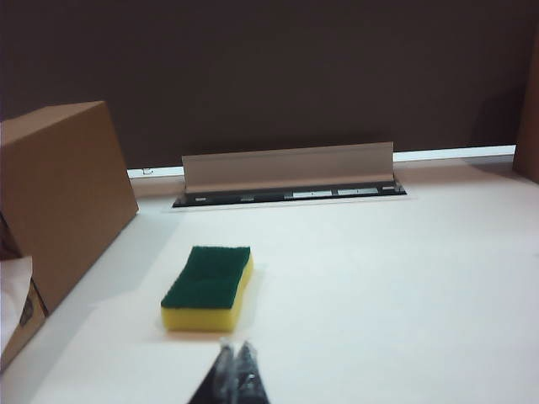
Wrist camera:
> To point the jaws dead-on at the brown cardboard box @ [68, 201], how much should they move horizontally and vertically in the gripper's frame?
Left: 9.2 inches, down: 5.9 inches.
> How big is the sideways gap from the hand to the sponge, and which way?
Left: 2.5 inches.
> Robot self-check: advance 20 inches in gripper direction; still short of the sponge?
No.
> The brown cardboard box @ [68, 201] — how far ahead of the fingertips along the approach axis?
12.2 inches.
